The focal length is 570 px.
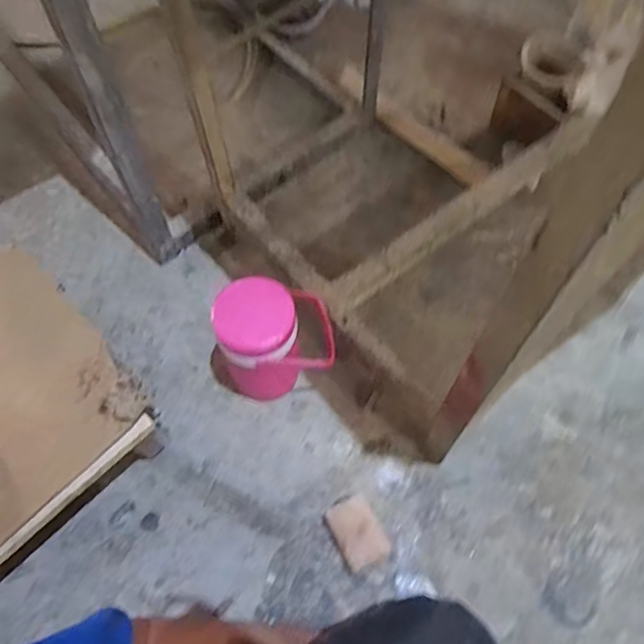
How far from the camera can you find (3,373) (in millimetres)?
847

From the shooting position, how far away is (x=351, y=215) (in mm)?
1055

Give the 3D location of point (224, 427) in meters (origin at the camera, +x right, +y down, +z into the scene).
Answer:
(-0.150, 0.161, 0.876)

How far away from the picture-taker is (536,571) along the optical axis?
30.20 inches

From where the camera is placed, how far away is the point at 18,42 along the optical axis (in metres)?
1.245

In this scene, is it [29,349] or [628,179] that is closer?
[628,179]

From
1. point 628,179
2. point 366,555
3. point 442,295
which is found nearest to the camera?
point 628,179

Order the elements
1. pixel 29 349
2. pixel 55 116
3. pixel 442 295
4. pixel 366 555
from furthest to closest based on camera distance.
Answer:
pixel 55 116 > pixel 442 295 > pixel 29 349 > pixel 366 555

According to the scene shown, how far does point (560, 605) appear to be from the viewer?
746 millimetres

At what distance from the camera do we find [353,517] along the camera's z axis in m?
0.764

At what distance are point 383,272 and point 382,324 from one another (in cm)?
11.2

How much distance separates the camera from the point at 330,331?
2.614 ft

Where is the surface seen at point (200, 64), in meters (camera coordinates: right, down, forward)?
(-0.155, -0.328, 0.725)

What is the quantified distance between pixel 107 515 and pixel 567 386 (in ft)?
2.355

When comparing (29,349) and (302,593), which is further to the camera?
(29,349)

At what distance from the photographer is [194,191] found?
1074mm

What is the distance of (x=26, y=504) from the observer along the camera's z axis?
0.717 m

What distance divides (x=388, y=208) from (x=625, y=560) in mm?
679

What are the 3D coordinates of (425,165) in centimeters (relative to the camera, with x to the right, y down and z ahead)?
(20.4, -30.9, 112.0)

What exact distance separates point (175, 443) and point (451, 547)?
0.429 metres

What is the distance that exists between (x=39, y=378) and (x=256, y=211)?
0.408 m

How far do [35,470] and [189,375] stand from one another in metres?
0.258

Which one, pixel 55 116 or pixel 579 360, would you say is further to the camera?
pixel 55 116
